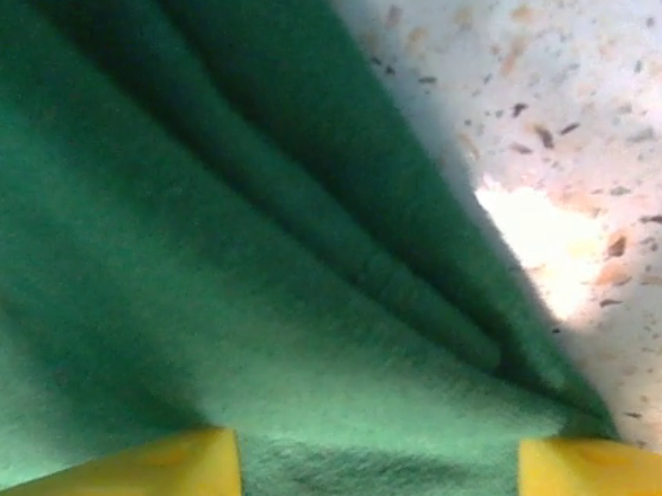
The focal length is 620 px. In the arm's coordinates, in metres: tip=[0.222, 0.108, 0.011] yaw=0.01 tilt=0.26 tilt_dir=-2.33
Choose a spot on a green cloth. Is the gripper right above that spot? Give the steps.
Green cloth: pixel (159, 215)
Spot straight below the gripper: (381, 454)
Gap right in the image ≈ -0.024 m
Gap up in the image ≈ 0.045 m
Image right, in the arm's axes = (cos(yaw), sin(yaw)) = (cos(0.01), sin(0.01)) = (1.000, 0.010)
Image up, in the arm's axes = (-sin(yaw), cos(yaw)) = (-0.010, 1.000)
Move = gap right × image right + gap up × image up = -0.024 × (1.000, 0.010) + 0.045 × (-0.010, 1.000) = (-0.024, 0.045) m
Goal = tip + move = (0.222, 0.108) + (-0.024, 0.045) = (0.198, 0.153) m
Distance to move = √((-0.024)² + 0.045²) = 0.051 m
Lined up (within 0.02 m)? 0.051 ≥ 0.02, so no
